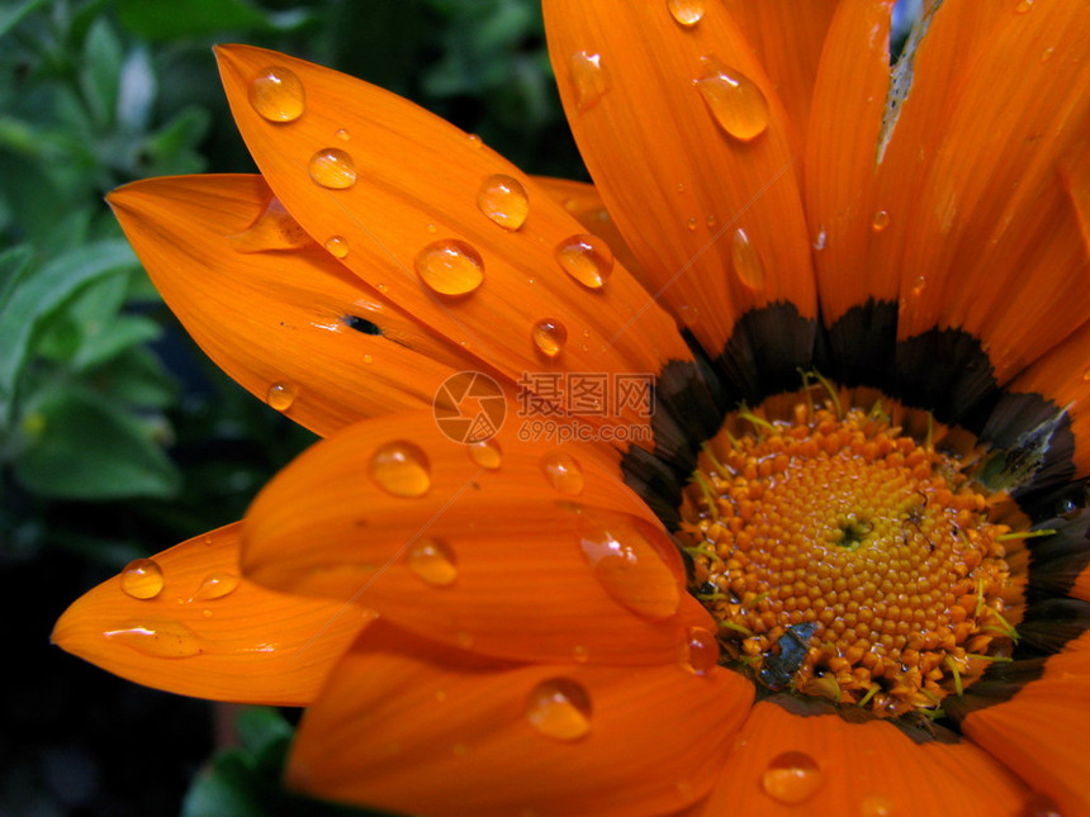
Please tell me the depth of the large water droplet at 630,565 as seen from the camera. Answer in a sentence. The estimated depth of the large water droplet at 630,565 from the camera is 3.2 in.
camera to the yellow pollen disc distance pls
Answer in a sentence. In camera coordinates, the yellow pollen disc has a depth of 3.9 in.
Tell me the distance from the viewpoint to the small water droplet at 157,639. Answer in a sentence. The small water droplet at 157,639 lies at roughly 3.2 in from the camera.
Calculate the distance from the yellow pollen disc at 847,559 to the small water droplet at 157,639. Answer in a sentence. The estimated distance from the small water droplet at 157,639 to the yellow pollen disc at 847,559 is 1.8 in.
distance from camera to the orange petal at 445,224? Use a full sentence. The distance from the camera to the orange petal at 445,224 comes out to 3.5 in.
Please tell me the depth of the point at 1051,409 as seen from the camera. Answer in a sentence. The camera is separated from the point at 1051,409 by 4.0 in.
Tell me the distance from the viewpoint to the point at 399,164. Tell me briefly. The point at 399,164 sits 3.5 in from the camera.
